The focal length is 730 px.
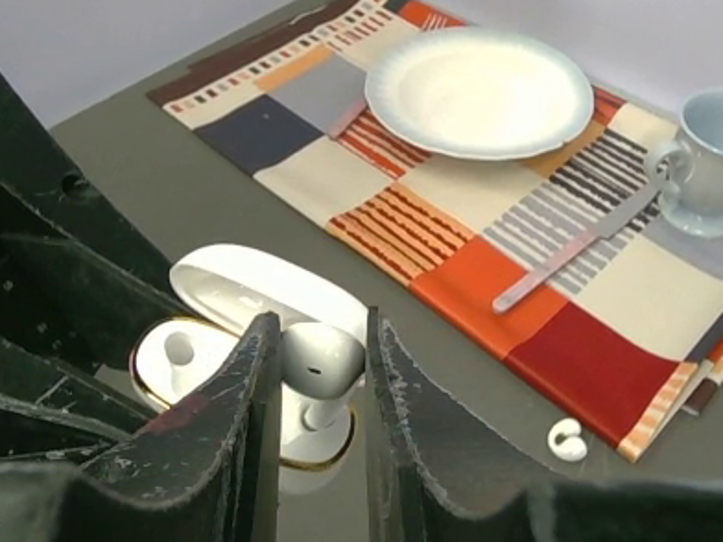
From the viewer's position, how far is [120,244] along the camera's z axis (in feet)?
0.582

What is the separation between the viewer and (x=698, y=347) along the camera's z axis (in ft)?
1.671

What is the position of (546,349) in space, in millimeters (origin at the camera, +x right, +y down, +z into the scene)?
(132, 55, 521)

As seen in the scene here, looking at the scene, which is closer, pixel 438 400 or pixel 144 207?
pixel 438 400

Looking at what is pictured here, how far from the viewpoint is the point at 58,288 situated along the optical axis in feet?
0.631

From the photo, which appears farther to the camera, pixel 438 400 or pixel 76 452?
pixel 76 452

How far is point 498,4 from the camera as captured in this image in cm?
80.1

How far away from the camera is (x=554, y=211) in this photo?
0.614 meters

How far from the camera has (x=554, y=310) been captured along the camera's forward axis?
54.6 cm

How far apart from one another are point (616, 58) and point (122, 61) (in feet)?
1.715

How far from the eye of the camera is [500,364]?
519mm

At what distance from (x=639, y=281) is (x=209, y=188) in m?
0.365

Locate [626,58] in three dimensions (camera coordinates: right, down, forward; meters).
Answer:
(0.270, -0.218, 0.730)

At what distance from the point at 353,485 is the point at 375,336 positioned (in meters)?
0.352

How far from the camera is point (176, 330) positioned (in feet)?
0.543

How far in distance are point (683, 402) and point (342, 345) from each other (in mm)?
412

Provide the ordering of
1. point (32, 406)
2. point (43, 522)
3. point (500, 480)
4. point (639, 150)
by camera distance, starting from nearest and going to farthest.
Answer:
point (43, 522) → point (500, 480) → point (32, 406) → point (639, 150)

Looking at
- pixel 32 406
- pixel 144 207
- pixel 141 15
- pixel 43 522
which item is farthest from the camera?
pixel 141 15

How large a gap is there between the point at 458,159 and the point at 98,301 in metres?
0.506

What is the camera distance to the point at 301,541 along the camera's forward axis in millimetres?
438

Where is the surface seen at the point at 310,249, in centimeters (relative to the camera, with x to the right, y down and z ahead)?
(-4.1, -1.8, 58.9)

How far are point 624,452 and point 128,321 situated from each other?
1.225 ft
